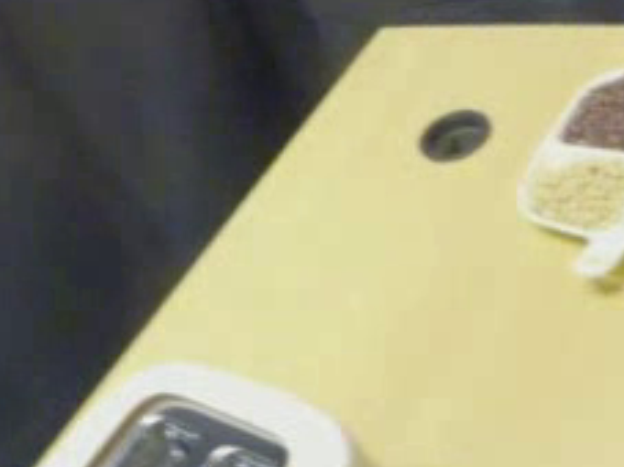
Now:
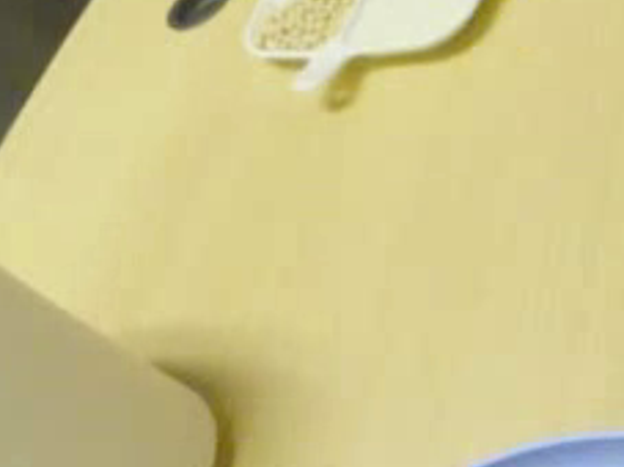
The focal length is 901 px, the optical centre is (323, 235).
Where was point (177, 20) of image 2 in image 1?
[427, 148]
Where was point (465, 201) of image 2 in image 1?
out of view
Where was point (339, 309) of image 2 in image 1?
out of view
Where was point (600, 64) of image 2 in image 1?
out of view
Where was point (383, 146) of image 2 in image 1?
out of view
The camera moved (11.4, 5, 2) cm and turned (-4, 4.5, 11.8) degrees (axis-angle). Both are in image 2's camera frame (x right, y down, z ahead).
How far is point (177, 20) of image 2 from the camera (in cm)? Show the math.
Same point in image 1: (427, 148)
Lens distortion: too large to triangulate
Estimated depth ≈ 64.4 cm
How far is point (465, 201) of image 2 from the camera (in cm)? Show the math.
Same point in image 1: out of view, so can't triangulate
Estimated depth ≈ 40.4 cm
